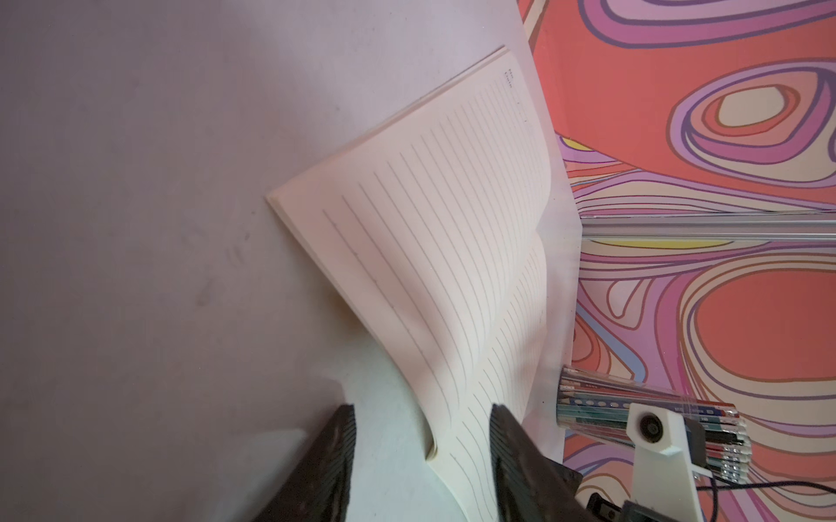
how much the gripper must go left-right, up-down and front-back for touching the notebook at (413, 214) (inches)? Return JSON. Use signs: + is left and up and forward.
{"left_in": 0.1, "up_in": 1.9, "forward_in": 2.0}
